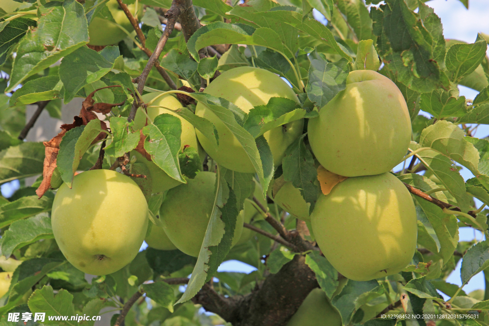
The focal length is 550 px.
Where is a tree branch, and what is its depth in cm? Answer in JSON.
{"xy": [155, 54], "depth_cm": 38.9}
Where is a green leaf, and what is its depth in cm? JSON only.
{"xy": [215, 240], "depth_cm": 41.7}
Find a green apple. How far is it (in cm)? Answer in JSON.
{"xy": [366, 226], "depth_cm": 39.7}
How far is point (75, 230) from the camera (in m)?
0.361
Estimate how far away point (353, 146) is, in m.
0.389
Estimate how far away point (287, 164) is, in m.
0.408
